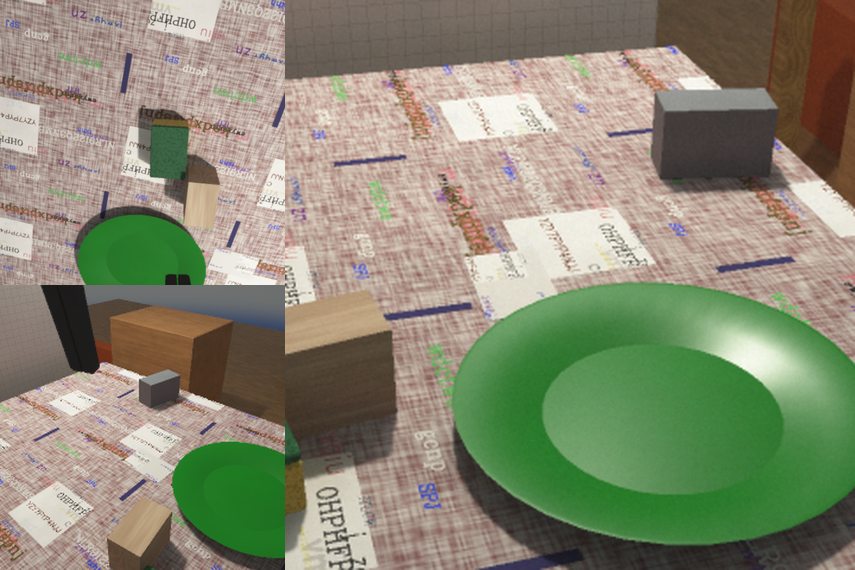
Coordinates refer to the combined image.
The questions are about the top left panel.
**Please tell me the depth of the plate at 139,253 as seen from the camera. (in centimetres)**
55.1 cm.

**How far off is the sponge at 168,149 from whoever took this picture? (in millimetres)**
428 mm.

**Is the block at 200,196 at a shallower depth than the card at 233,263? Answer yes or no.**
Yes.

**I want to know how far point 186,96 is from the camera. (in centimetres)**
43.6 cm.

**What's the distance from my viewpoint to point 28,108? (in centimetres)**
47.7 cm.

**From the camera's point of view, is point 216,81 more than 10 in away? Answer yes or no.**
Yes.

